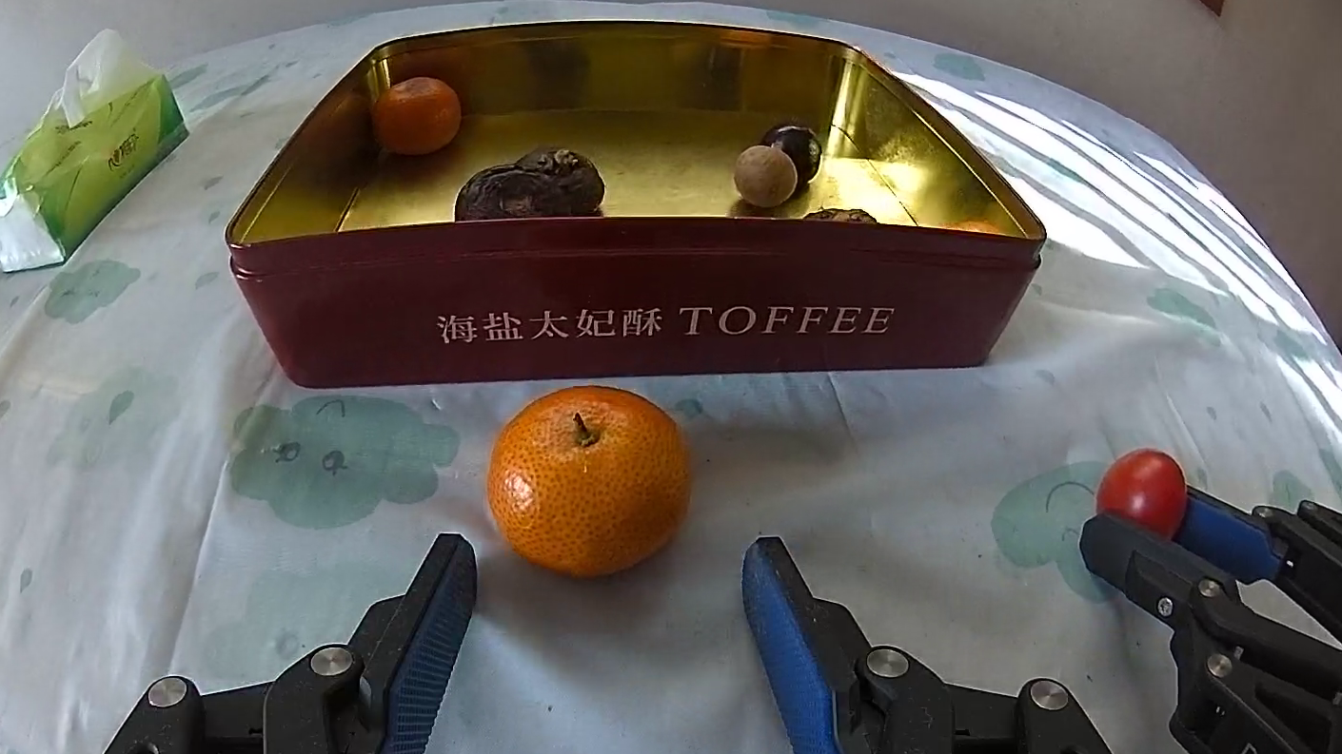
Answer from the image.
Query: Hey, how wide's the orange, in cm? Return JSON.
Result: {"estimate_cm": 4}
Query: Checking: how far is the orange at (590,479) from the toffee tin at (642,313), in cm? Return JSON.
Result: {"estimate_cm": 5}
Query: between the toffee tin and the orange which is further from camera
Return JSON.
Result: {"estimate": "toffee tin"}
